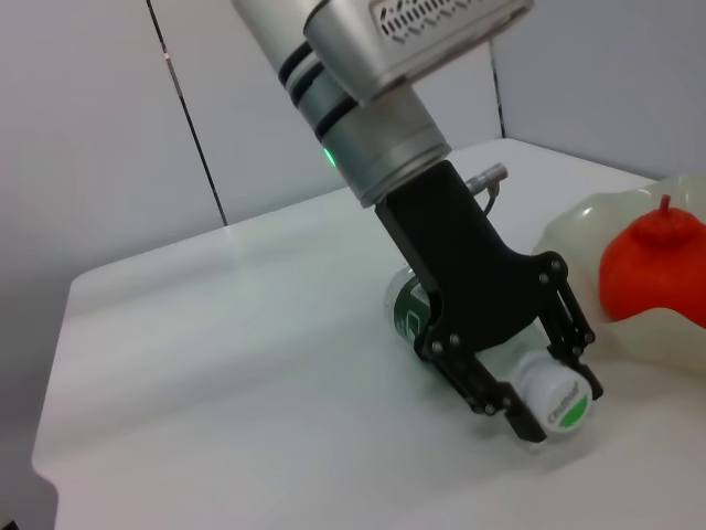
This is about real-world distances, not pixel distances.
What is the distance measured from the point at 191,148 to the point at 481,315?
60.0 cm

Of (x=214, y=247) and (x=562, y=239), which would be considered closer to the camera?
(x=562, y=239)

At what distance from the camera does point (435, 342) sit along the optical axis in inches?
13.36

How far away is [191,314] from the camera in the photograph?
65.4 centimetres

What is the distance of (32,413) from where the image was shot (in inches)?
35.29

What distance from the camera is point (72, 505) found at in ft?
1.408

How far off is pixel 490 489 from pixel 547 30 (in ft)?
1.951

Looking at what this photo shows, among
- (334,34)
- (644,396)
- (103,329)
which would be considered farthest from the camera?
(103,329)

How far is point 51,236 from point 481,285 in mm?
660

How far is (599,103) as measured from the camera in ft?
2.403

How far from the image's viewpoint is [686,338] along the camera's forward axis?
1.269ft

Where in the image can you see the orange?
(652, 261)

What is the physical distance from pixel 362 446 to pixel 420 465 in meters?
0.044

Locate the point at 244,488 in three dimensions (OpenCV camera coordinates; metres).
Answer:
(-0.070, 0.133, 0.403)

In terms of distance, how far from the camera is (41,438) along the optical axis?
1.673 ft

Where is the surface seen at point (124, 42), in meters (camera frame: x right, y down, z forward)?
(-0.273, -0.259, 0.780)

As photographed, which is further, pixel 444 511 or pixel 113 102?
pixel 113 102

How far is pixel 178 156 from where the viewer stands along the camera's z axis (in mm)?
846
